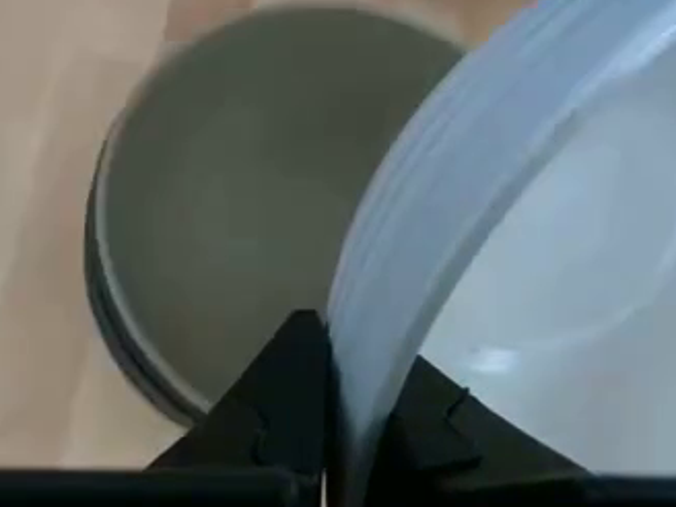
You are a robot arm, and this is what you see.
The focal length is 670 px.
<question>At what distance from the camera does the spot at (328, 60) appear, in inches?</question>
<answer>Roughly 9.3 in from the viewpoint.</answer>
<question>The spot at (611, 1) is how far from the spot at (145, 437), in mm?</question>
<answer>Best guess: 312 mm.</answer>
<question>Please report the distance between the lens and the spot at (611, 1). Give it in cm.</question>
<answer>7.9 cm.</answer>
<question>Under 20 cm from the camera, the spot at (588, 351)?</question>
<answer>yes</answer>
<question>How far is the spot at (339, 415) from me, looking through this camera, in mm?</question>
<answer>It's roughly 86 mm from the lens.</answer>
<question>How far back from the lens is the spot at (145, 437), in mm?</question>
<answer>Roughly 335 mm from the viewpoint.</answer>
